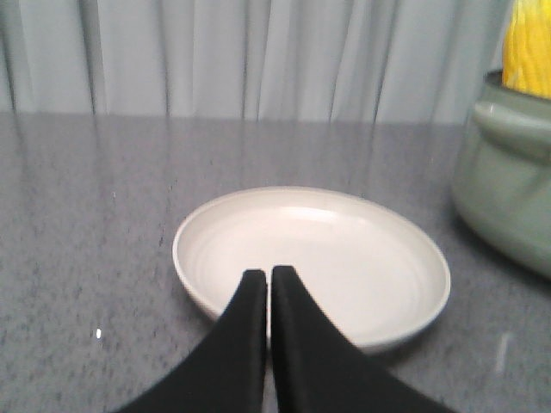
How big is the gap between the gripper tips and the cream plate?
22.2 centimetres
